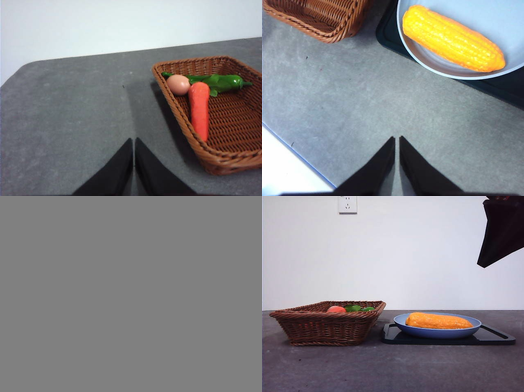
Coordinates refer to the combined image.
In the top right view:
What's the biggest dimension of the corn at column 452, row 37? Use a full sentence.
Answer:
The estimated length of the corn at column 452, row 37 is 13.4 cm.
